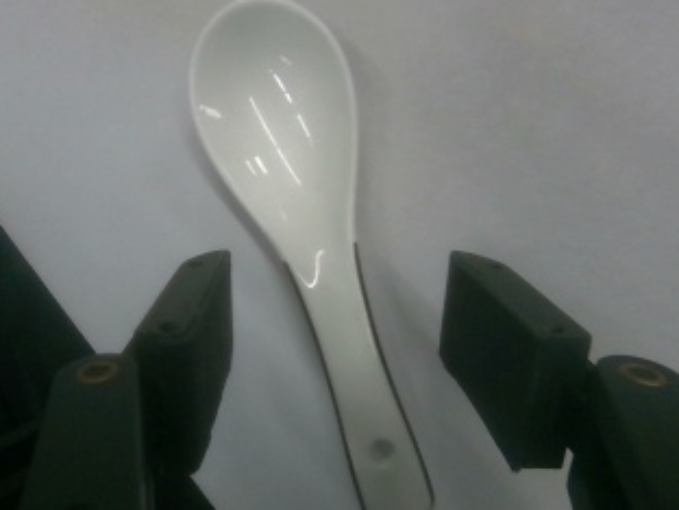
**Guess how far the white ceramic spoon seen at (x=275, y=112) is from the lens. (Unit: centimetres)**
It's about 11.6 centimetres away.

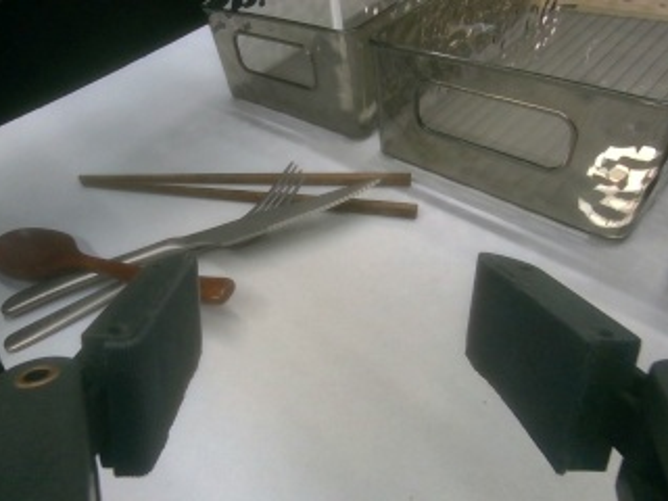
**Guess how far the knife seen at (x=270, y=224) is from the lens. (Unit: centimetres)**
It's about 25.2 centimetres away.

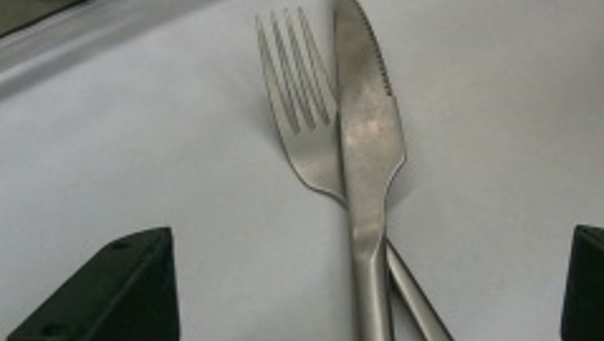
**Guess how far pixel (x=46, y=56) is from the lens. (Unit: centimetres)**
It's about 19.9 centimetres away.

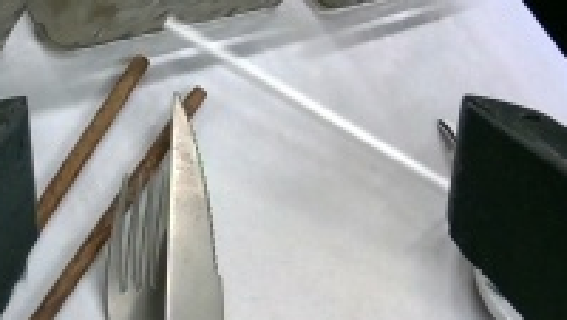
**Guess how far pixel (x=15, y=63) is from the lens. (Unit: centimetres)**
It's about 21.7 centimetres away.

